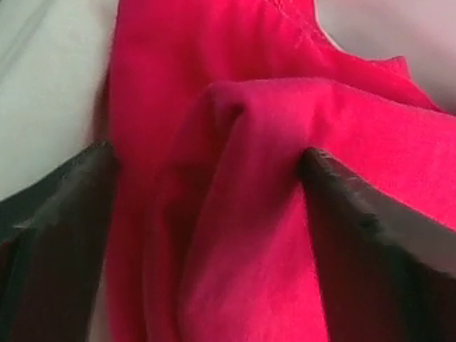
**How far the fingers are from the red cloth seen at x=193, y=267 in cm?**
3.3

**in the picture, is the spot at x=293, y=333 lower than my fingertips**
yes

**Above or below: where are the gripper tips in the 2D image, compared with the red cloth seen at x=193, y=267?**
above

